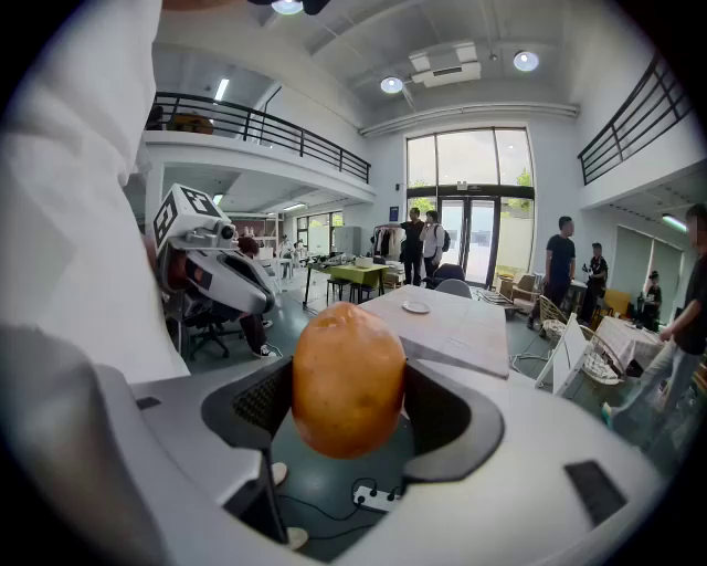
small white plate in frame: yes
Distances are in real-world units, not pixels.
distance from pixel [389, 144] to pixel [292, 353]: 6.03 meters
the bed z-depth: not found
